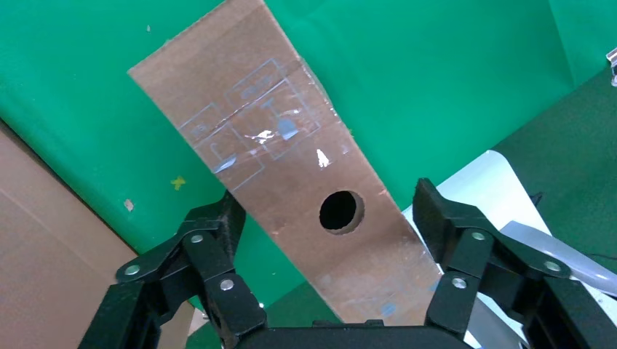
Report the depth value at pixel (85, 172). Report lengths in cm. 36.9 cm.
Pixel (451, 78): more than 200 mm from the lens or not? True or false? True.
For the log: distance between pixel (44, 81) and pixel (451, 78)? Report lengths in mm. Best guess: 465 mm.
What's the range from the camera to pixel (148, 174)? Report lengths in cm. Roughly 38.5 cm.
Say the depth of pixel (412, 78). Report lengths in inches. I'd estimate 15.3 in.
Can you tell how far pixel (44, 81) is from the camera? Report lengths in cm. It's roughly 33.1 cm from the lens.
